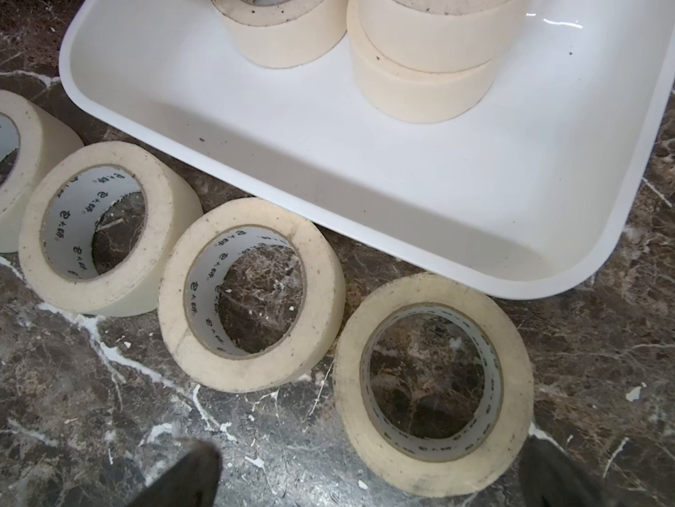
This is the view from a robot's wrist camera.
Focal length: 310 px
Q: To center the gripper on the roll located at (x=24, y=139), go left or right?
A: Left.
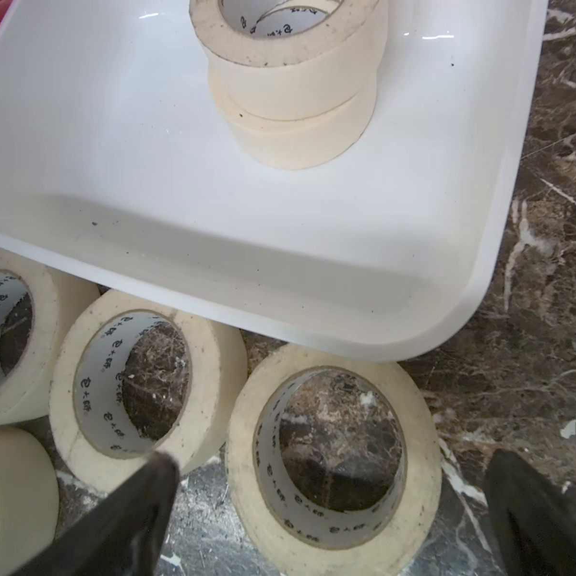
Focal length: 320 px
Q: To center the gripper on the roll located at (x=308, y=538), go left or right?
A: Left.
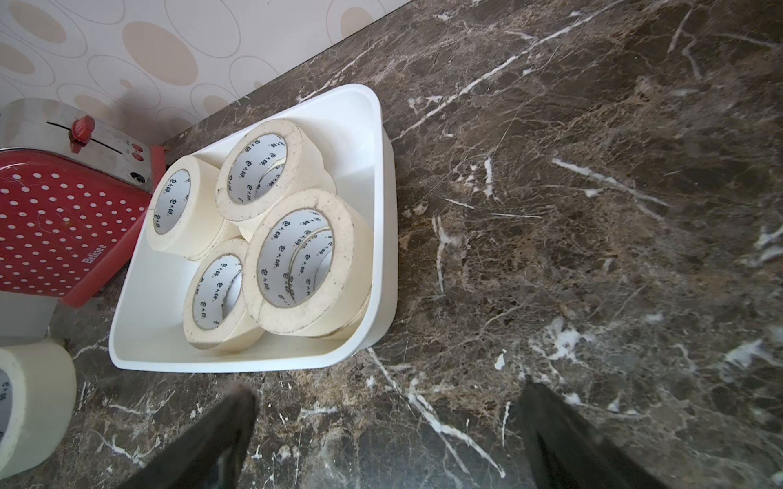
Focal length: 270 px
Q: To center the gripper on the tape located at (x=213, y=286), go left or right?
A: Left.
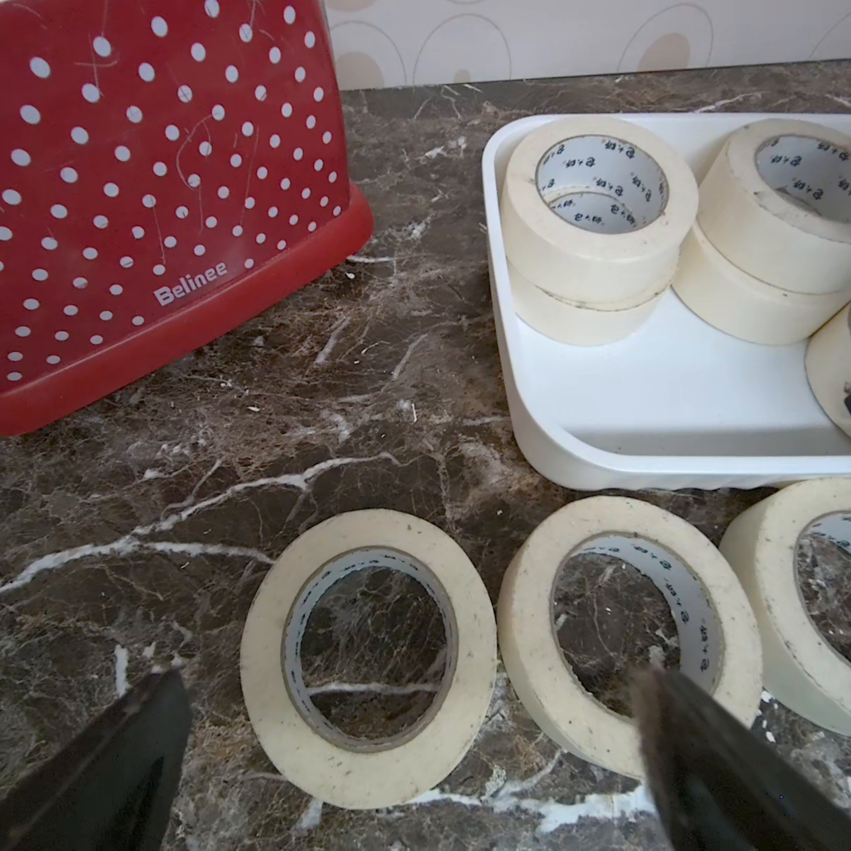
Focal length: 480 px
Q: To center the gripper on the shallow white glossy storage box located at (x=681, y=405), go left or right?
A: Right.
